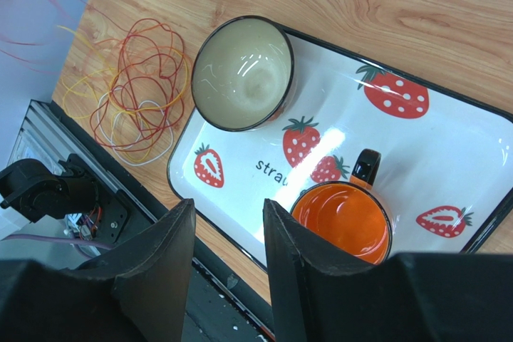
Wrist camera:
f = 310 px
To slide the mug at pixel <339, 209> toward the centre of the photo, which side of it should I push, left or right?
Right.
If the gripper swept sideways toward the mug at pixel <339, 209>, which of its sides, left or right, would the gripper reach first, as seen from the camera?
Left.
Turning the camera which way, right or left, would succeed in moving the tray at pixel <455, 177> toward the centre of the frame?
Right.
